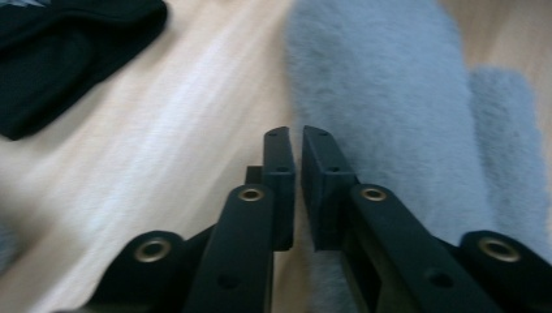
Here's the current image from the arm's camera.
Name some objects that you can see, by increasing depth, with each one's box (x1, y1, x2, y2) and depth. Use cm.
- black fabric hat: [0, 0, 168, 140]; 11.1 cm
- gray fuzzy sock: [286, 0, 545, 313]; 13.4 cm
- gray fuzzy sock: [470, 67, 552, 262]; 14.2 cm

